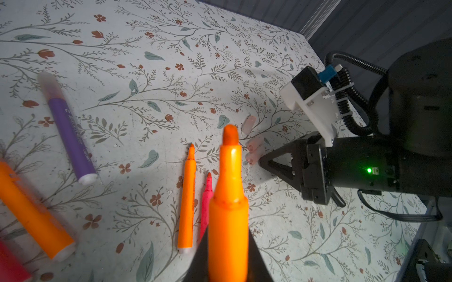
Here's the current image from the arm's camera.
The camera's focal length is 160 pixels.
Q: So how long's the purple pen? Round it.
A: 14 cm.
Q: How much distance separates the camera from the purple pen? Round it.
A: 16 cm.
